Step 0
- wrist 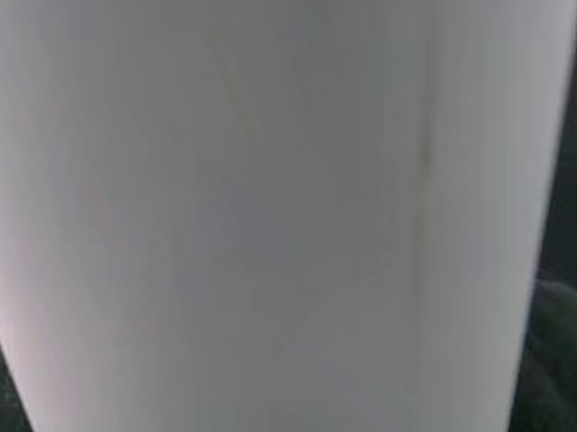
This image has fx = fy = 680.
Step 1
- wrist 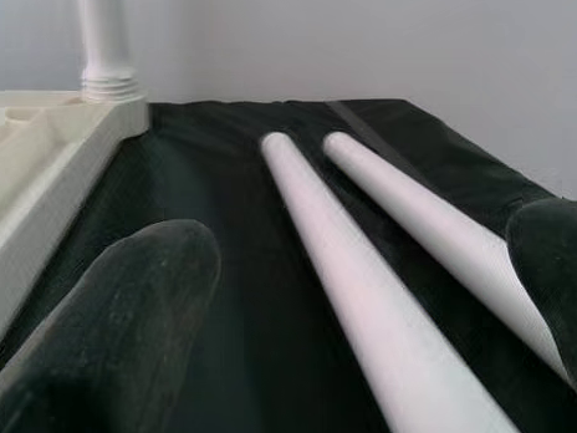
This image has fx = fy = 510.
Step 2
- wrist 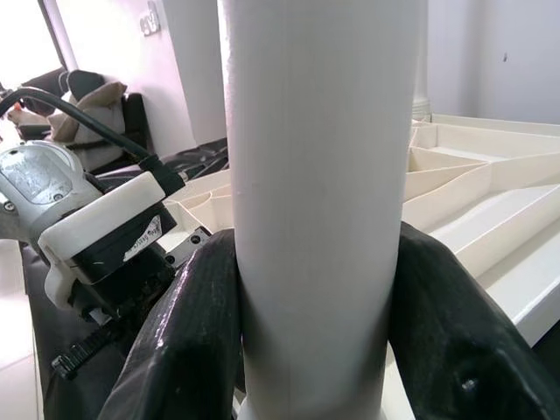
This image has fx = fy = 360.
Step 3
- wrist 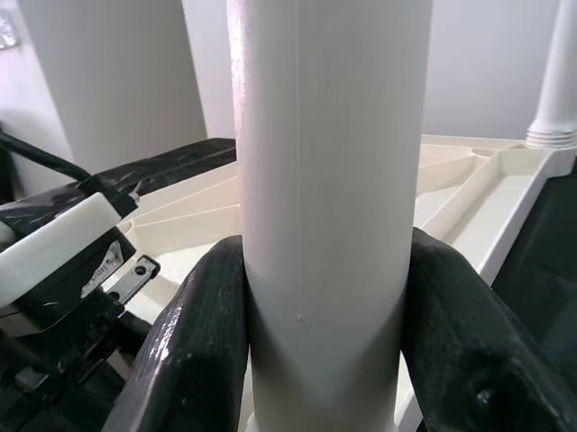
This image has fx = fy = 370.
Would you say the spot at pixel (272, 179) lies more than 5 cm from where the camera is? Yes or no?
Yes

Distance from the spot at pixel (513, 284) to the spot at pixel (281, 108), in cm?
24.4 cm

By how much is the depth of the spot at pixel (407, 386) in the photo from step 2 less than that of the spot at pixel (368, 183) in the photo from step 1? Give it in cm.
27.4 cm

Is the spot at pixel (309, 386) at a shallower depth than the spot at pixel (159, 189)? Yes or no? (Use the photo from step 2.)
Yes

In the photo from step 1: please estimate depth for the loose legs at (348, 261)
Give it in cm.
22.5 cm

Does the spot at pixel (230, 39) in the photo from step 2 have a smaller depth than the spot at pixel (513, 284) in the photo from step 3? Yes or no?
Yes

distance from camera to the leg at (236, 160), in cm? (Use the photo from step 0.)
4.9 cm

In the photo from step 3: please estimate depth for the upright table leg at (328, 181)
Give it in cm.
6.0 cm

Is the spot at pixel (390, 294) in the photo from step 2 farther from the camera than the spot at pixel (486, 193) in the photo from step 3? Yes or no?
No

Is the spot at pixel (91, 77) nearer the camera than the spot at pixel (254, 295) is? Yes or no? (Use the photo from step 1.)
No

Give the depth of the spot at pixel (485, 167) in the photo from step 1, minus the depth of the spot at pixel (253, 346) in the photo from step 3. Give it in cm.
34.7 cm

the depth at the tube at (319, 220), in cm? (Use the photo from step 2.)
6.1 cm

